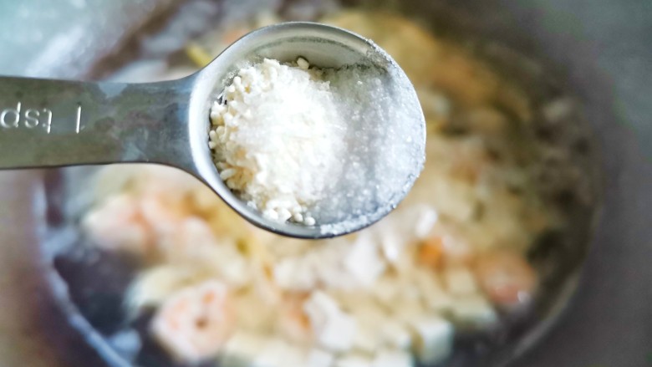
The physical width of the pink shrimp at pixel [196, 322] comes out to 0.029 m.
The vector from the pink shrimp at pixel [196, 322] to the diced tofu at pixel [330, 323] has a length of 0.047 m.
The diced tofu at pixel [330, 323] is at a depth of 0.273 m.
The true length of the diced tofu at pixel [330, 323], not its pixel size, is 0.023 m.
